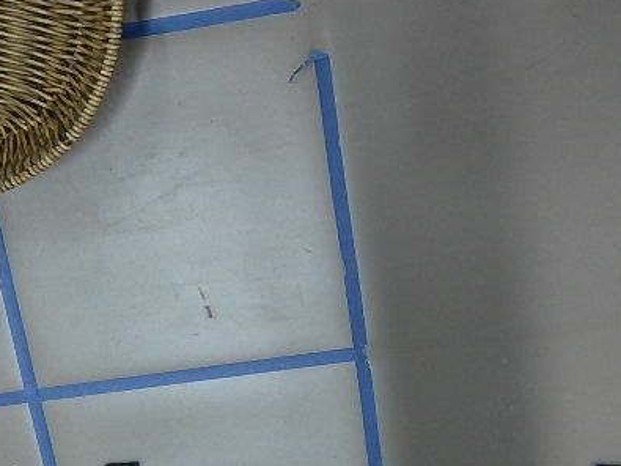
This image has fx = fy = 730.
The estimated depth of the surface at column 574, row 21 from the camera is 461 millimetres.
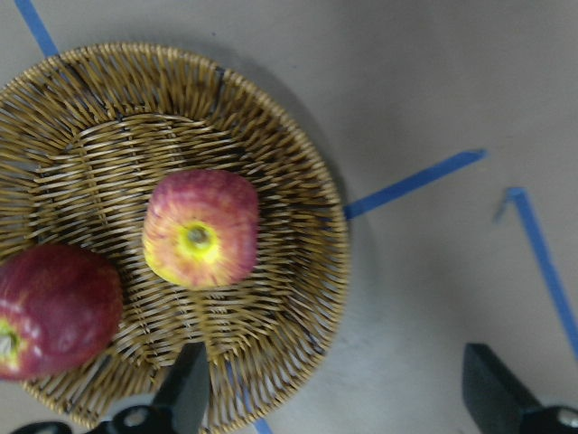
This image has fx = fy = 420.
The estimated depth of the darker red apple at column 55, row 307 from the camera is 209 millimetres.
